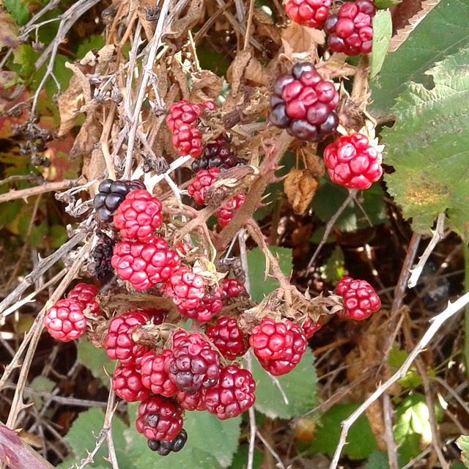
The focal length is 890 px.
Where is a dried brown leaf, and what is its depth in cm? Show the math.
Position in the image: (300, 189)
Endpoints: (300, 169), (300, 214)
Size in the image = 214 - 169 = 45 px
Physical size ≈ 1.5 cm
Distance from the camera = focal length × physical size / size in the image = 890 × 1.5 / 45 = 29.7 cm
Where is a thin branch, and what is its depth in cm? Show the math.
Position in the image: (428, 250)
Endpoints: (410, 287), (445, 215)
Size in the image = √((445 - 410)² + (287 - 215)²) = 80 px
Physical size ≈ 2.4 cm
Distance from the camera = focal length × physical size / size in the image = 890 × 2.4 / 80 = 26.7 cm
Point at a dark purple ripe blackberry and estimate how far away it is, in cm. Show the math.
Position in the image: (304, 103)
Endpoints: (292, 69), (319, 141)
Size in the image = √((319 - 292)² + (141 - 69)²) = 77 px
Physical size ≈ 1.8 cm
Distance from the camera = focal length × physical size / size in the image = 890 × 1.8 / 77 = 20.8 cm
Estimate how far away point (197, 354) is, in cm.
22.2
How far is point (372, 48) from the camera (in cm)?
21.2
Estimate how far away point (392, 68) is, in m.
0.286
